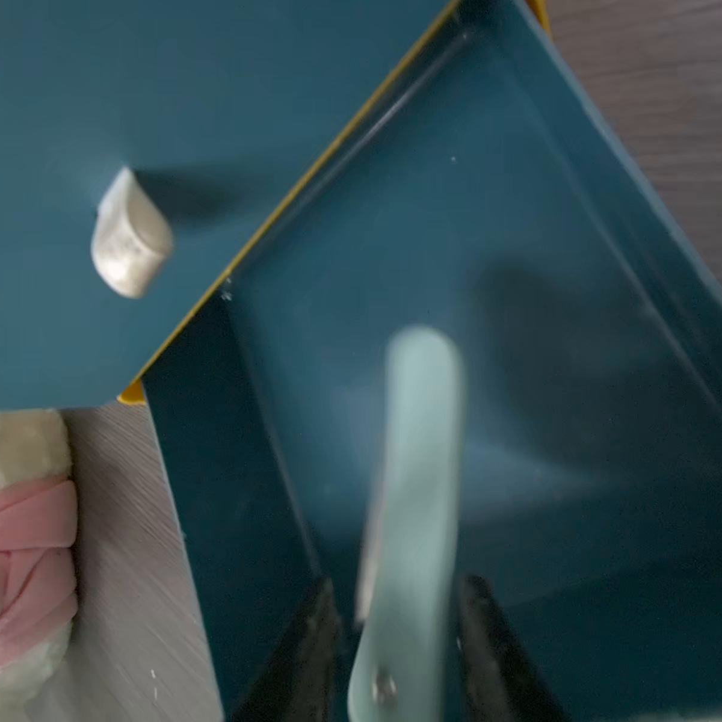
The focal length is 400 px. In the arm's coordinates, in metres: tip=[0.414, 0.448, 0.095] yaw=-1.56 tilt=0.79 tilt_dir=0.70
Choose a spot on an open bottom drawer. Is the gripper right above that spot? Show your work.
Open bottom drawer: at (662, 374)
Where the gripper would land: (411, 594)
Offset right in the image ≈ 0.053 m
Offset up in the image ≈ 0.051 m
Image right, in the arm's axes = (cos(yaw), sin(yaw)) = (cos(-1.56), sin(-1.56)) = (0.011, -1.000)
Image up, in the arm's axes = (-sin(yaw), cos(yaw)) = (1.000, 0.011)
Move = offset right · image right + offset up · image up = 0.053 · (0.011, -1.000) + 0.051 · (1.000, 0.011) = (0.052, -0.052) m
Goal = tip + move = (0.414, 0.448) + (0.052, -0.052) = (0.466, 0.396) m
Distance to move = √(0.052² + (-0.052)²) = 0.074 m
Lined up (within 0.02 m)? 0.074 ≥ 0.02, so no
